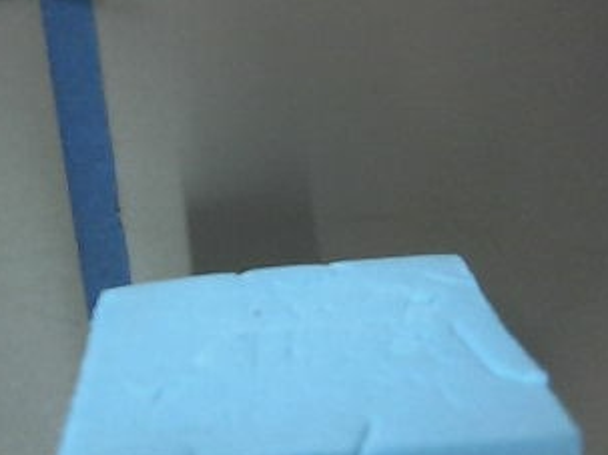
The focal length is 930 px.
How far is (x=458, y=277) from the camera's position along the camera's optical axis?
154 millimetres

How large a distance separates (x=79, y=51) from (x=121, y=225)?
0.035 meters

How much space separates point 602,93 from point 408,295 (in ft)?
0.195

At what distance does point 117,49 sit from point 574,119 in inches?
3.43

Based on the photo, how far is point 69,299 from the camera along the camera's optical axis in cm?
18.8

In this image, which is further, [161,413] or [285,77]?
[285,77]

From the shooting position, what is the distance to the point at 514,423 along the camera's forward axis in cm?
11.3

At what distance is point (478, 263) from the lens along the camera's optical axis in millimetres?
185

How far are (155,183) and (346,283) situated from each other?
48mm

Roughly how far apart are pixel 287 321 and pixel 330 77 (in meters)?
0.054

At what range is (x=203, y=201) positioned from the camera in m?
0.182

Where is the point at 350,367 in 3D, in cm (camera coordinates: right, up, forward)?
(0.6, -1.9, 12.9)

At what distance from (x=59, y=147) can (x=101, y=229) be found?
18mm

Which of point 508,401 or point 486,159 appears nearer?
point 508,401

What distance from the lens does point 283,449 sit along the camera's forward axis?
11.1cm

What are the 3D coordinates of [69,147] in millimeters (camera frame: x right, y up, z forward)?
(-46, 16, 180)

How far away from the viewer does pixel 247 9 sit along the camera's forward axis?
17.3cm

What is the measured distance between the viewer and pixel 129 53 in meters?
0.175

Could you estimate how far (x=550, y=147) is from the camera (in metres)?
0.179

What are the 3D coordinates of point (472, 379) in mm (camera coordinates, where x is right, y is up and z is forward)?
(22, -20, 123)

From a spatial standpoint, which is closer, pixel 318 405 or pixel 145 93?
pixel 318 405
